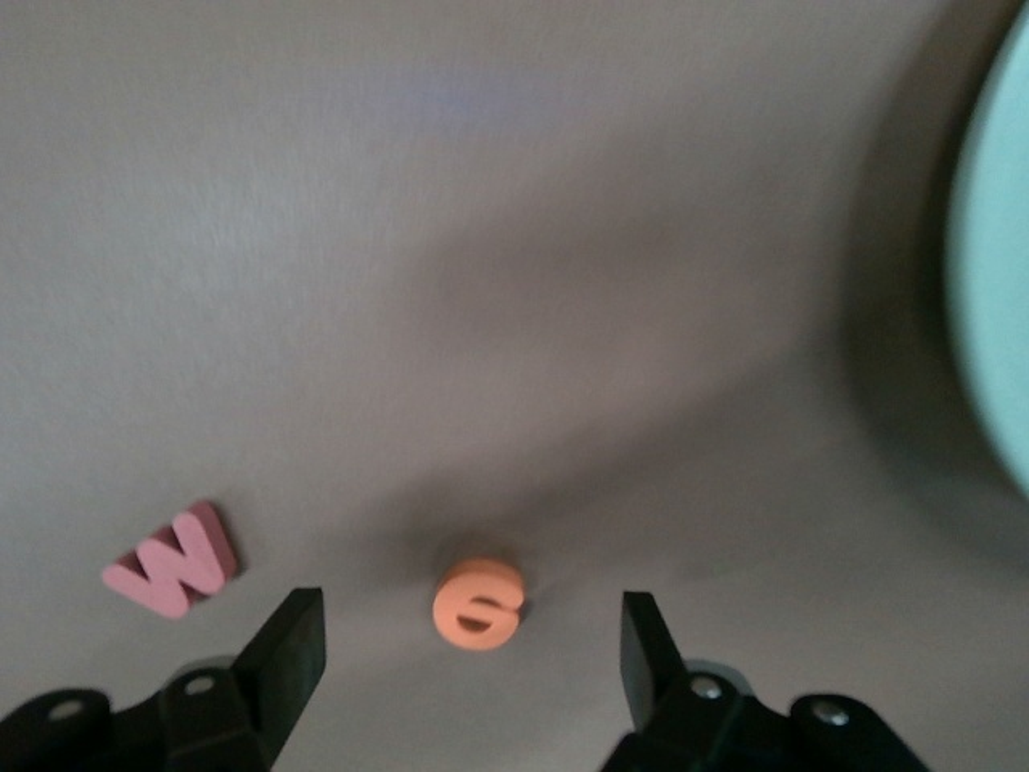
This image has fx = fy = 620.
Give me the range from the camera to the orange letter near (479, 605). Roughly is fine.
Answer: ~18 cm
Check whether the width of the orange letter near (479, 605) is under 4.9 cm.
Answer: yes
